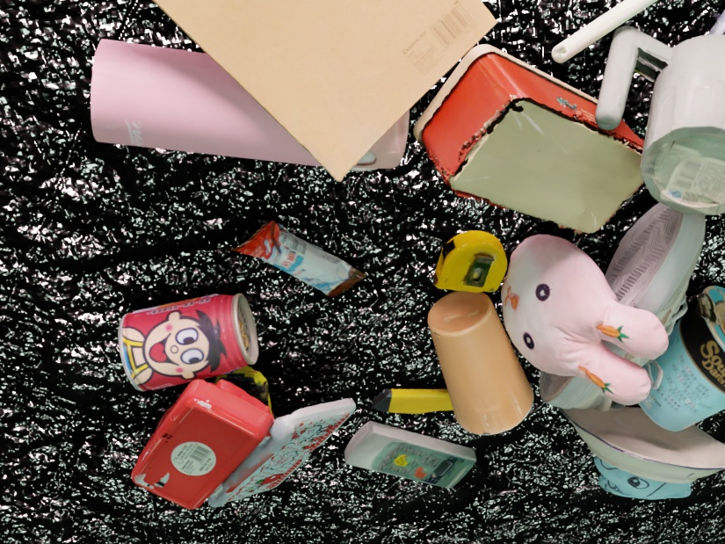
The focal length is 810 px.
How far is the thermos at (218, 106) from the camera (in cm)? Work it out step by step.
Edge pixels: (90, 88), (408, 134)
True size across the view ≈ 21.9 cm
Size in pixels = √((408 - 90)² + (134 - 88)²) = 321 px
Depth = focal length × true size / size in pixels = 810 × 21.9 / 321 = 55.3 cm
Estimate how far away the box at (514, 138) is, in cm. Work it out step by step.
Edge pixels: (435, 94), (632, 196)
True size across the view ≈ 15.7 cm
Size in pixels = √((632 - 435)² + (196 - 94)²) = 222 px
Depth = focal length × true size / size in pixels = 810 × 15.7 / 222 = 57.3 cm
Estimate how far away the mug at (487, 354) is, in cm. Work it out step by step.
Edge pixels: (456, 291), (503, 432)
True size across the view ≈ 13.5 cm
Size in pixels = √((503 - 456)² + (432 - 291)²) = 149 px
Depth = focal length × true size / size in pixels = 810 × 13.5 / 149 = 73.4 cm
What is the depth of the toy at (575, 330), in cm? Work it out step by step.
Edge pixels: (509, 264), (650, 389)
True size across the view ≈ 15.7 cm
Size in pixels = √((650 - 509)² + (389 - 264)²) = 188 px
Depth = focal length × true size / size in pixels = 810 × 15.7 / 188 = 67.6 cm
